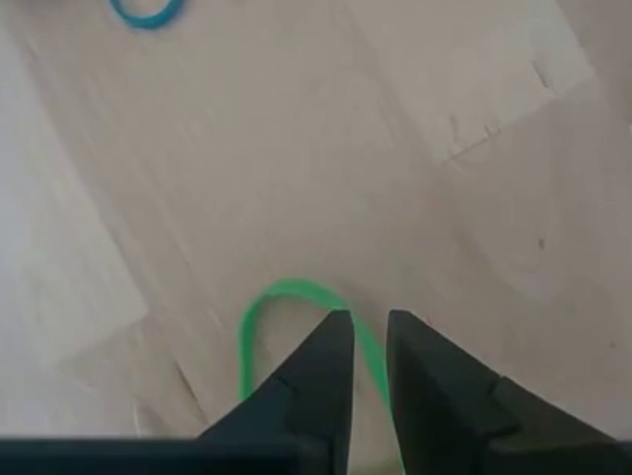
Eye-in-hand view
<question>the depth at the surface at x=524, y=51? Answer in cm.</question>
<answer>13.3 cm, roughly.</answer>
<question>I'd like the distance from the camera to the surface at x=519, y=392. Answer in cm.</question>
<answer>Close to 6.8 cm.</answer>
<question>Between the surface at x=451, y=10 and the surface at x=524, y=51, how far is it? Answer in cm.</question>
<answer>Roughly 2.2 cm.</answer>
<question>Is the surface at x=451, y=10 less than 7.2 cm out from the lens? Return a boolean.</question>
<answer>false</answer>
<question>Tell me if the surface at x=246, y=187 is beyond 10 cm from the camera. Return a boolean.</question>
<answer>true</answer>
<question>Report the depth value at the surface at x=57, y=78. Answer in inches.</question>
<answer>6.2 in, roughly.</answer>
